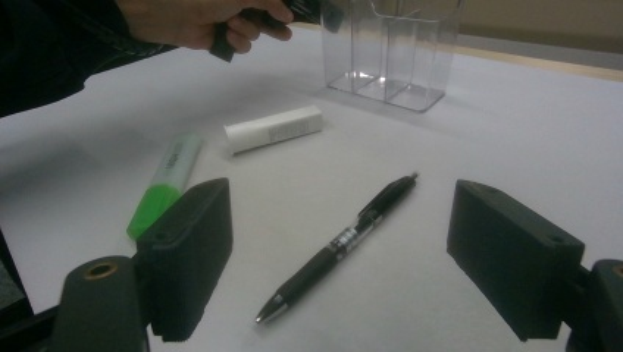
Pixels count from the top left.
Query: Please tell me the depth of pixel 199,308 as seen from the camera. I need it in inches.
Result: Looks like 2.9 in.
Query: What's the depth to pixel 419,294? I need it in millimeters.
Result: Close to 169 mm.
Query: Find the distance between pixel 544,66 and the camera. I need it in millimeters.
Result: Roughly 423 mm from the viewpoint.
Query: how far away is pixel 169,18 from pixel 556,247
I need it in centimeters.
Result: It comes to 33.0 cm.
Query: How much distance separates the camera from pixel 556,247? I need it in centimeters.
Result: Around 6.3 cm.
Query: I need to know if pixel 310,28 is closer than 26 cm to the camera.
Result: Nope
